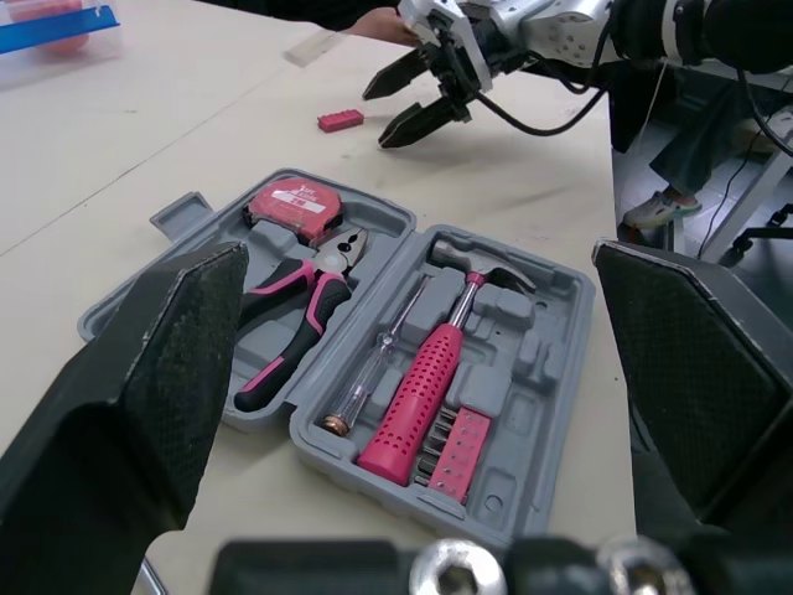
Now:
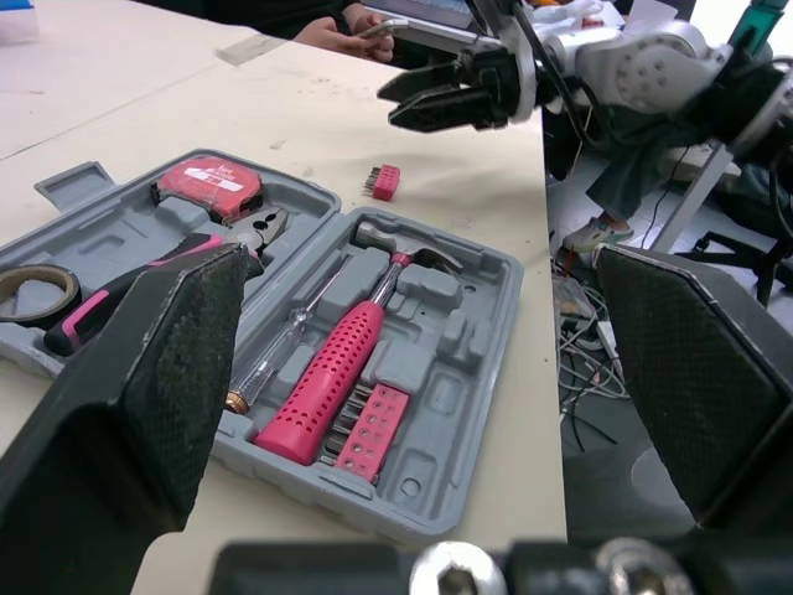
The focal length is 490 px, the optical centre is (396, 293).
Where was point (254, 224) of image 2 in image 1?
[339, 247]
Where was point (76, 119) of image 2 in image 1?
[167, 138]
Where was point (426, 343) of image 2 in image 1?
[503, 365]
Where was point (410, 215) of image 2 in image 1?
[483, 230]
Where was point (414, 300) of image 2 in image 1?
[489, 320]
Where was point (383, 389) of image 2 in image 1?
[467, 413]
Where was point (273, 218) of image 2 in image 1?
[355, 239]
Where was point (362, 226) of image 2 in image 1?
[438, 244]
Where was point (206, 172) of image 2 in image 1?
[291, 194]
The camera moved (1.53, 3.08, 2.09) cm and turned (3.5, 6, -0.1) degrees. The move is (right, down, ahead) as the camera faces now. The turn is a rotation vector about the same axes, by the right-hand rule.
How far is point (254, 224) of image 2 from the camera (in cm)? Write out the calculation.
In image 1: (339, 247)
Lens distortion: small
Corrected for the turn = (339, 247) rotated by (-3.5, -6, 0.1) degrees = (287, 276)
Parallax in y = 276 - 224 = 52 px
Pixels from centre = 276 - 293 = -17 px
Depth = (focal length * move down - pixels from centre * move ahead) / parallax = (490 * 3.08 - (-17) * 2.09) / 52 = (1509.2 - (-35.53)) / 52 = 1544.73 / 52 = 29.7 cm
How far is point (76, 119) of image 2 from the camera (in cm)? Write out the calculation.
In image 1: (167, 138)
Lens distortion: small
Corrected for the turn = (167, 138) rotated by (-3.5, -6, 0.1) degrees = (106, 162)
Parallax in y = 162 - 119 = 43 px
Pixels from centre = 162 - 293 = -131 px
Depth = (focal length * move down - pixels from centre * move ahead) / parallax = (490 * 3.08 - (-131) * 2.09) / 43 = (1509.2 - (-273.79)) / 43 = 1782.99 / 43 = 41.5 cm
